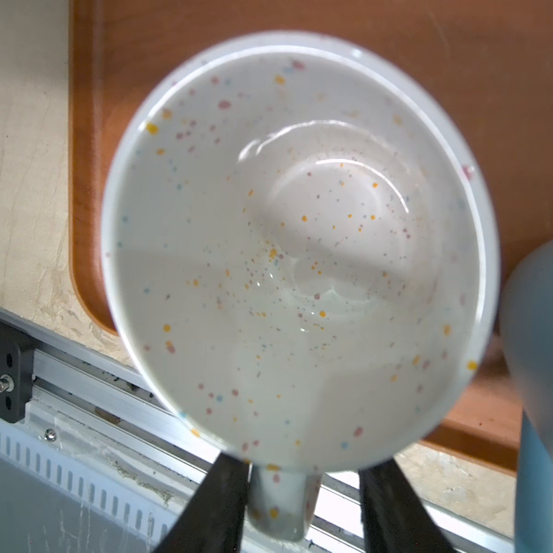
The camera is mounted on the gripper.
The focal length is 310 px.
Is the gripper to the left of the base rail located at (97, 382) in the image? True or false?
False
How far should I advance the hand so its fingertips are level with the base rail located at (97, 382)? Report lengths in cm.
10.7 cm
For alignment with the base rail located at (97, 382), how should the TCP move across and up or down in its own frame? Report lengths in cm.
14.7 cm to the left and 8.0 cm down
